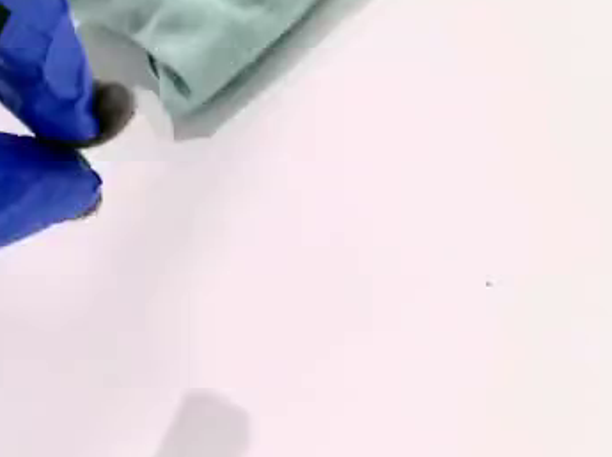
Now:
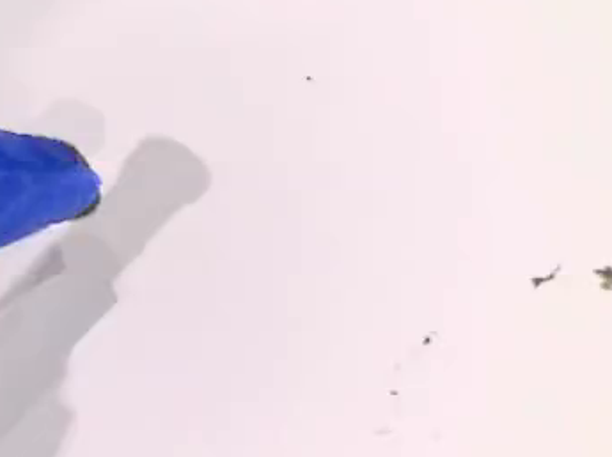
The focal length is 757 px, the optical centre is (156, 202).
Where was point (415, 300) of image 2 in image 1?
out of view
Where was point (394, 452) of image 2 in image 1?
out of view
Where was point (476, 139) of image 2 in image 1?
out of view
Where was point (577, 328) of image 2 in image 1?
out of view
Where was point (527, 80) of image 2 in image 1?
out of view
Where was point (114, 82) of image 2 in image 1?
[274, 350]
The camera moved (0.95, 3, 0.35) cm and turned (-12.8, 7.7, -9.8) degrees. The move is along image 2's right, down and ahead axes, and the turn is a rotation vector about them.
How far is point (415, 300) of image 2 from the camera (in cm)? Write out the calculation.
Match in image 1: out of view, so can't triangulate
Depth by eye ≈ 12.2 cm
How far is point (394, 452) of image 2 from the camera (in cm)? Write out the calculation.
Match in image 1: out of view, so can't triangulate
Depth by eye ≈ 10.9 cm
